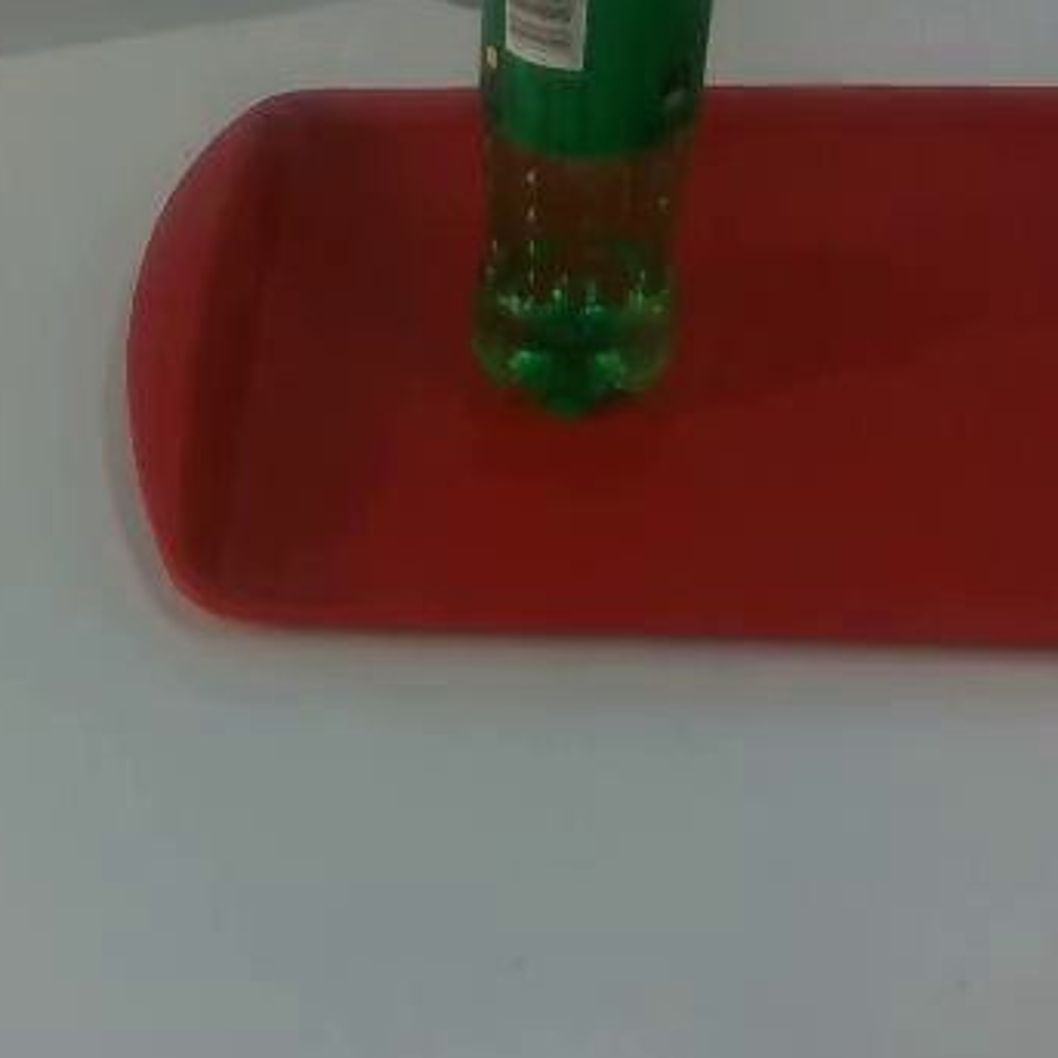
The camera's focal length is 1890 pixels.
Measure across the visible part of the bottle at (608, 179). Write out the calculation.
Physical span: about 5.4 cm
Edges: (488, 176), (682, 181)
Span in the image = sqrt((682 - 488)^2 + (181 - 176)^2) = 194 px
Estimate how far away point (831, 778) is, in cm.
48.9
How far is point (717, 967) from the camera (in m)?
0.454
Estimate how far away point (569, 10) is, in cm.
47.4
